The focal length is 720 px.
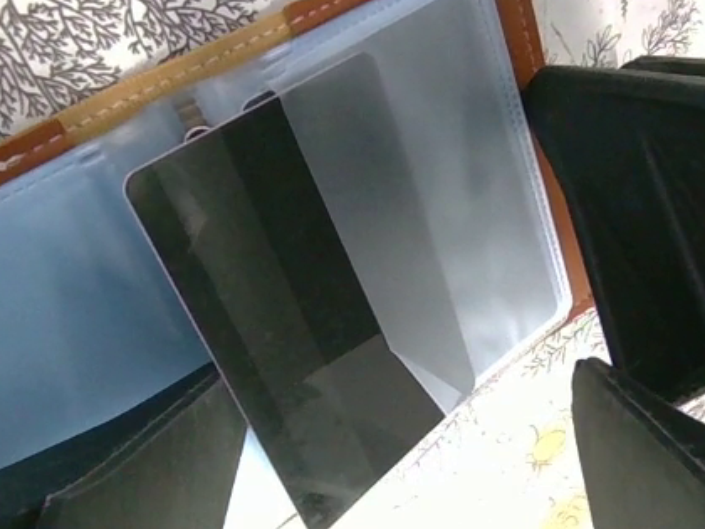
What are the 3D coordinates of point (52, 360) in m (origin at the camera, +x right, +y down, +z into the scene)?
(-0.052, 0.017, 0.132)

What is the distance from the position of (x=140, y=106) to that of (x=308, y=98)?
30 millimetres

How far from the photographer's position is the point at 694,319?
12.7cm

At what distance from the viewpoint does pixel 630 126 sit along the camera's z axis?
138 mm

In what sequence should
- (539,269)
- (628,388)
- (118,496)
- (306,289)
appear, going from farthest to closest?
(539,269)
(306,289)
(628,388)
(118,496)

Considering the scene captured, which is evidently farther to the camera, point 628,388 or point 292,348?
point 292,348

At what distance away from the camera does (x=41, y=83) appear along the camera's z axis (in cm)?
12.4

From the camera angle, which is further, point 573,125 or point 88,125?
point 573,125

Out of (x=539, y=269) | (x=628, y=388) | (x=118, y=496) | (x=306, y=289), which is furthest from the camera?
(x=539, y=269)

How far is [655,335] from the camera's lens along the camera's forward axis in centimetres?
13.4

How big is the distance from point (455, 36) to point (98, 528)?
4.60 inches

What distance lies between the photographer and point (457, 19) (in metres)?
0.152

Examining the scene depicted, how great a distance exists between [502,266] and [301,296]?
0.059 m

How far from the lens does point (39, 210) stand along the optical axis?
4.94 inches

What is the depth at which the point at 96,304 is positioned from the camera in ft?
0.438

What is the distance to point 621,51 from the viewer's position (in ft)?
0.597

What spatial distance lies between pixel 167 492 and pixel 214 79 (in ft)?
0.239

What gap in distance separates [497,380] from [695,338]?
0.251ft

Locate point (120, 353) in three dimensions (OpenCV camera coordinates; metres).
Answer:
(-0.042, 0.016, 0.137)

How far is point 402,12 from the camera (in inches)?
5.75

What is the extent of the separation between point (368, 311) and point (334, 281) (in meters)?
0.012

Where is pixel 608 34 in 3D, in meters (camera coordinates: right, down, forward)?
(0.065, -0.058, 0.179)
